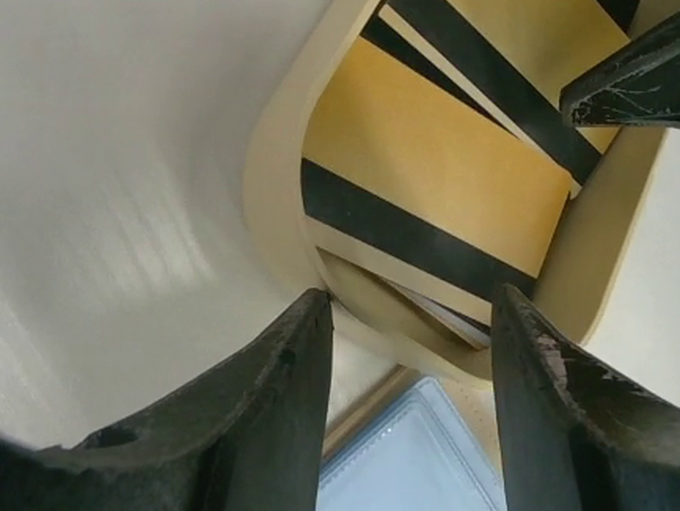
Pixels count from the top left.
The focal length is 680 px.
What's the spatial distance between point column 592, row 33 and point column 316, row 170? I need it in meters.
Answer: Best guess: 0.104 m.
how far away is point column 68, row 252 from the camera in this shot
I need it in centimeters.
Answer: Roughly 16.4 cm.
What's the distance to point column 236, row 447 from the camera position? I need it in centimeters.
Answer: 7.1 cm, roughly.
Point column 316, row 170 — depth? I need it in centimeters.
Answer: Somewhere near 16.9 cm.
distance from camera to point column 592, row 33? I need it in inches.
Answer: Estimated at 8.0 in.
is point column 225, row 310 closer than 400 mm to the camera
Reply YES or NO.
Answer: YES
